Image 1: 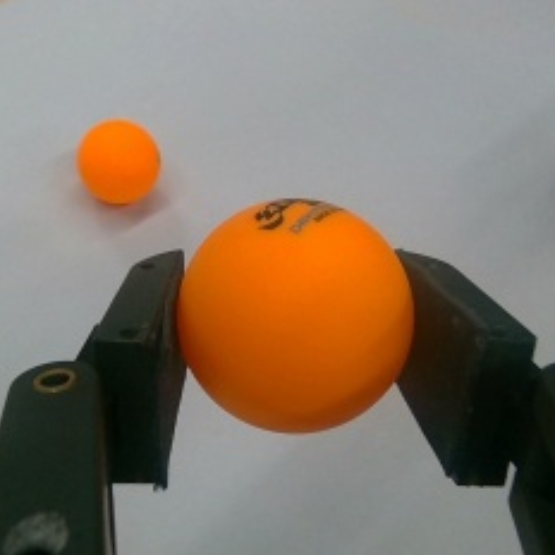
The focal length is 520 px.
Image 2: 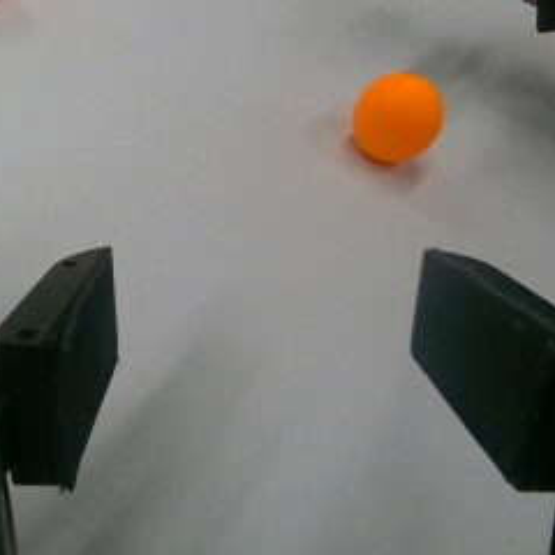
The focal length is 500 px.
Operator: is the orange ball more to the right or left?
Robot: right
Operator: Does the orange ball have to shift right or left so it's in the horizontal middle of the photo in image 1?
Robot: right
